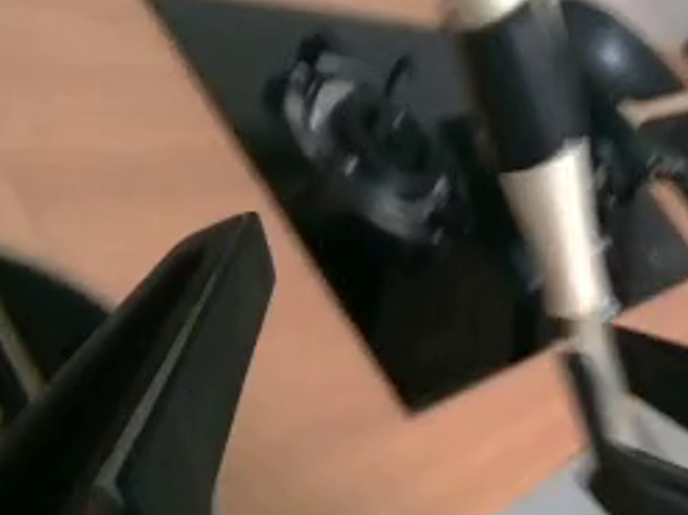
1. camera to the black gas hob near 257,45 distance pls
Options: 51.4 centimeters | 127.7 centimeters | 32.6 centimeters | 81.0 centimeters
81.0 centimeters
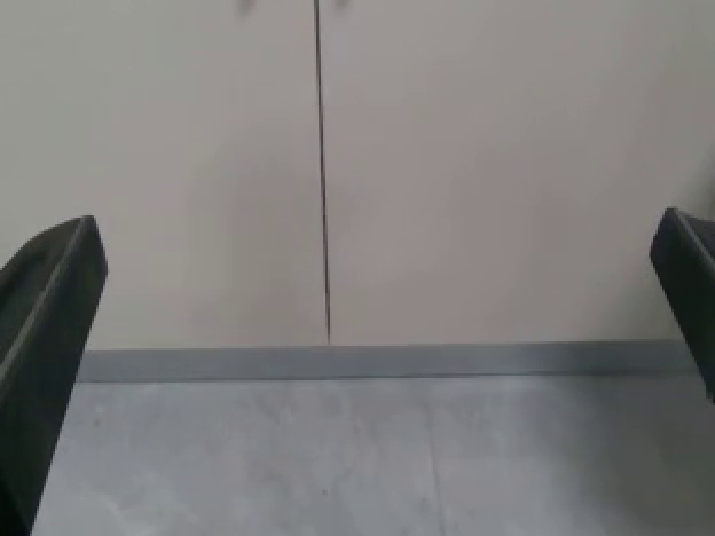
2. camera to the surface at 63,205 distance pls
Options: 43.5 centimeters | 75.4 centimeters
75.4 centimeters
